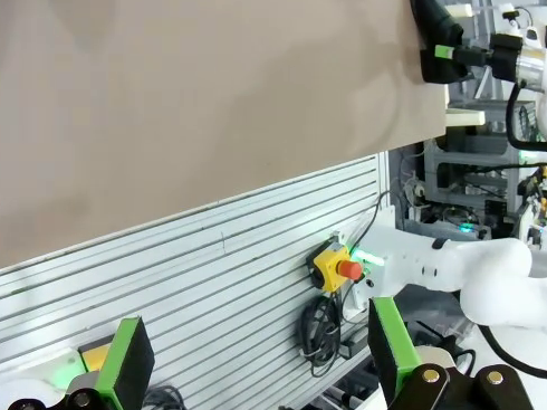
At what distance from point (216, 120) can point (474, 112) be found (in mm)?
1122

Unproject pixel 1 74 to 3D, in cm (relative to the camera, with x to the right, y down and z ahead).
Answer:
(-25.2, -12.3, 30.5)

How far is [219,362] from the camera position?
732 millimetres

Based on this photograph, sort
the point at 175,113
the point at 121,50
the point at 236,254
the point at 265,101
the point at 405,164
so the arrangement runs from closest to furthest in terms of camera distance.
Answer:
the point at 121,50 < the point at 175,113 < the point at 265,101 < the point at 236,254 < the point at 405,164

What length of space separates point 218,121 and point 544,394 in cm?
362.3

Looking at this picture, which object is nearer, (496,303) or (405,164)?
(496,303)

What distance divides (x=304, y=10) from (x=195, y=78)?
8.79 inches

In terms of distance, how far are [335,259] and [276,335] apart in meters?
0.202

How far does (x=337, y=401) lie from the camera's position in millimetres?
995

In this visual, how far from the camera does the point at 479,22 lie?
3164 mm

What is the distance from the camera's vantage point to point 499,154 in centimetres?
227.3

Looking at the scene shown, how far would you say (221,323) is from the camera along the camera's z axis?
0.721 m

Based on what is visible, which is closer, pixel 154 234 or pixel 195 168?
pixel 195 168

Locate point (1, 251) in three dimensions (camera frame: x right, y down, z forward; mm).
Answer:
(-262, 46, 330)

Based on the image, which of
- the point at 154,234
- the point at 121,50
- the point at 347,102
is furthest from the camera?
the point at 347,102

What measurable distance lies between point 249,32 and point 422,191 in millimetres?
2374

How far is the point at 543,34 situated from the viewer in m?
2.024

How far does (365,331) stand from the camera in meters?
1.019

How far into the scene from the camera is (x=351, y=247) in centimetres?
93.8

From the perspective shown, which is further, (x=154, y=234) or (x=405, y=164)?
(x=405, y=164)

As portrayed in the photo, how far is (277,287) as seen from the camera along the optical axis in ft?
2.642

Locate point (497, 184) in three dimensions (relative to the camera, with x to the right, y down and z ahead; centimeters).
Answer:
(147.9, -13.0, 240.0)

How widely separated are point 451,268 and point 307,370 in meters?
0.411
